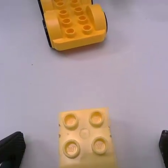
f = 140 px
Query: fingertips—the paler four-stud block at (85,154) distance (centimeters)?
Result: 1.7cm
